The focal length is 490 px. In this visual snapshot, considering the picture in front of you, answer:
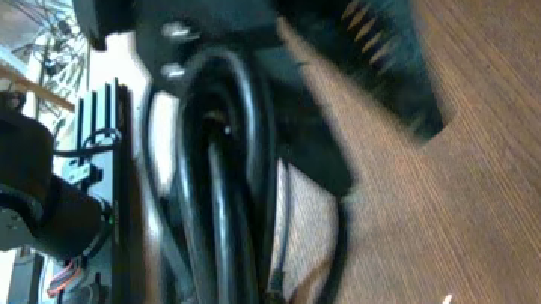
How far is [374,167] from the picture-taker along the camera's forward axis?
1.241ft

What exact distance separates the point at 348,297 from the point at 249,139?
10.64 inches

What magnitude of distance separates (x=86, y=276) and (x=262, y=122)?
0.37 m

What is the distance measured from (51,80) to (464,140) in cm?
219.1

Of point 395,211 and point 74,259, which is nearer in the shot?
point 395,211

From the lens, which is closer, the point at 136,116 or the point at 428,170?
the point at 428,170

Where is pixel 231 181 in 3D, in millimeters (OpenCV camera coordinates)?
(-7, 5, 92)

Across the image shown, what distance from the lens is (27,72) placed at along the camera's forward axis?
7.667 ft

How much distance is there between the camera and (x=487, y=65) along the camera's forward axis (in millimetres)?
380

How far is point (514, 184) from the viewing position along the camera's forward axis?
0.33m

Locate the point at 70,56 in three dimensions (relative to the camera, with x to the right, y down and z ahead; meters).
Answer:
(-0.939, -0.449, 2.228)

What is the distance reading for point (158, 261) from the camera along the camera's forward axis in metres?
0.42

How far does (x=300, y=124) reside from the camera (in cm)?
12.6

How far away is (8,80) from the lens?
75.32 inches

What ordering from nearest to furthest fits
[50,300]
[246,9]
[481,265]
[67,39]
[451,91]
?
1. [246,9]
2. [481,265]
3. [451,91]
4. [50,300]
5. [67,39]

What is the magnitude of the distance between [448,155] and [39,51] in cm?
247.2

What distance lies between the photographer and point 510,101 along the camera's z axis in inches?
14.06

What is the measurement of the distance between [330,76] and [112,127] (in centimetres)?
23.4

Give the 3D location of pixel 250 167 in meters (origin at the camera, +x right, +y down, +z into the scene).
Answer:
(-0.004, 0.003, 0.093)

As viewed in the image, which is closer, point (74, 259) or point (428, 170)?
point (428, 170)

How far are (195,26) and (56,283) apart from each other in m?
0.37

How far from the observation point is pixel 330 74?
17.48 inches

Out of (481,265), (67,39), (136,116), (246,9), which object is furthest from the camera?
(67,39)
